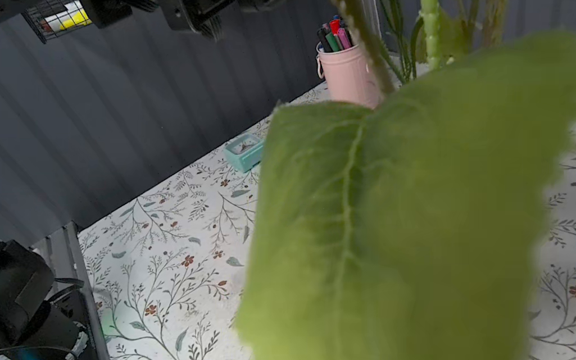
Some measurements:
Comparing point (213, 88) with point (41, 331), the object at greater depth is point (213, 88).
Behind point (539, 313), at a greater camera distance, sits point (181, 185), by sixteen inches.
The actual distance between point (7, 328) and point (213, 88) is close to twenty-one inches.
Relative to the camera, point (131, 58) sits at a depth of twenty-nine inches.
Of point (7, 328) and point (202, 55), the one sitting further away is point (202, 55).
The segment joining point (202, 55) and point (131, 58) has a length of five inches.
